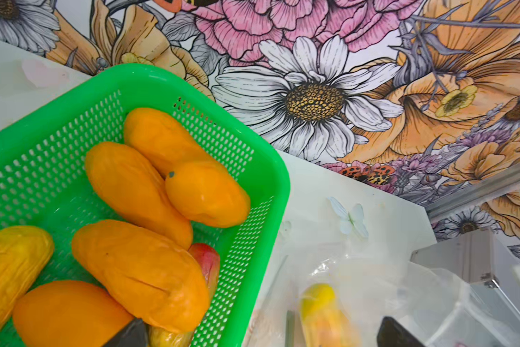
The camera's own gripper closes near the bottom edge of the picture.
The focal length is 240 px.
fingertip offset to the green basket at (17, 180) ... 224 millimeters to the left, 4 millimeters up and 136 millimeters forward
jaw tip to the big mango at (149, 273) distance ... 148 millimeters
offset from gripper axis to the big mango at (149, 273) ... 100 millimeters to the left and 58 millimeters down
